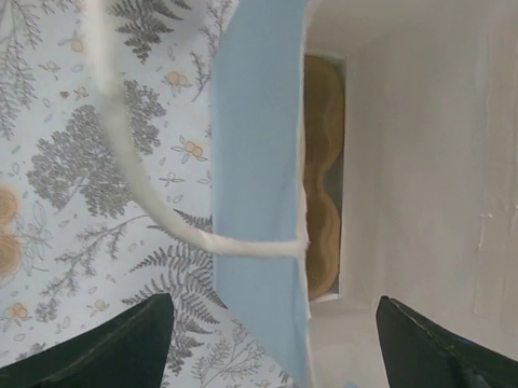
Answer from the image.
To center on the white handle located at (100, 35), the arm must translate left.
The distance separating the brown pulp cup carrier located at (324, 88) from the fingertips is 11 inches.
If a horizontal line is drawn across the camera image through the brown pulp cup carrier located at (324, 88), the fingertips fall below it.
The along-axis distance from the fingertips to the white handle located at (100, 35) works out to 11 inches.
